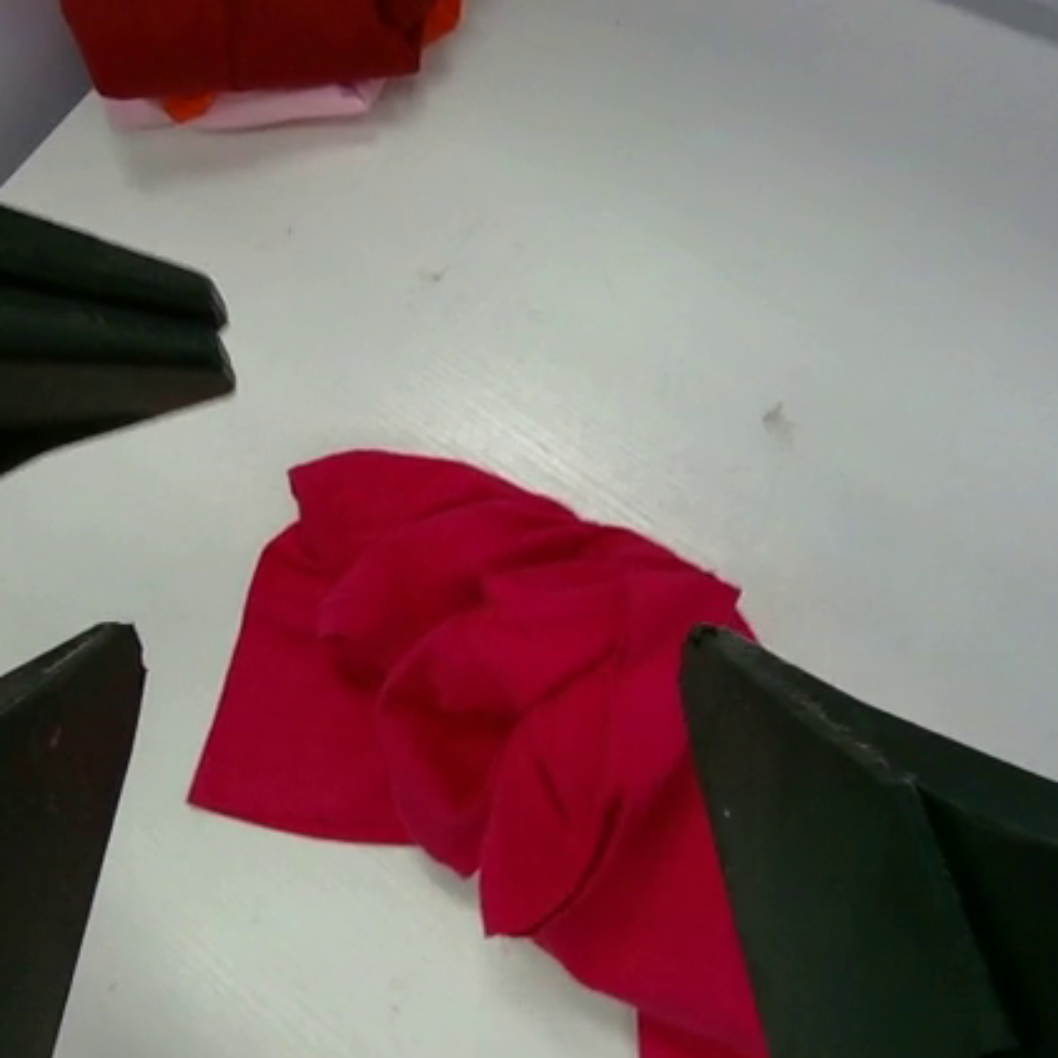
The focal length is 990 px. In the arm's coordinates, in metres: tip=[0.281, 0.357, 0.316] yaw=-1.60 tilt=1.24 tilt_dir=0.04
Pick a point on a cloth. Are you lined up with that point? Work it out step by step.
Cloth: at (455, 688)
Going straight down, the gripper lands at: (544, 793)
Error right in the picture ≈ -0.033 m
Error up in the picture ≈ 0.042 m
Picture right, in the arm's axes = (cos(yaw), sin(yaw)) = (cos(-1.60), sin(-1.60)) = (-0.029, -1.000)
Picture up, in the arm's axes = (-sin(yaw), cos(yaw)) = (1.000, -0.029)
Move = error right * picture right + error up * picture up = -0.033 * (-0.029, -1.000) + 0.042 * (1.000, -0.029) = (0.043, 0.032) m
Goal = tip + move = (0.281, 0.357) + (0.043, 0.032) = (0.324, 0.389) m
Distance to move = sqrt(0.043^2 + 0.032^2) = 0.054 m
Lined up (within 0.02 m)? 0.054 >= 0.02, so no
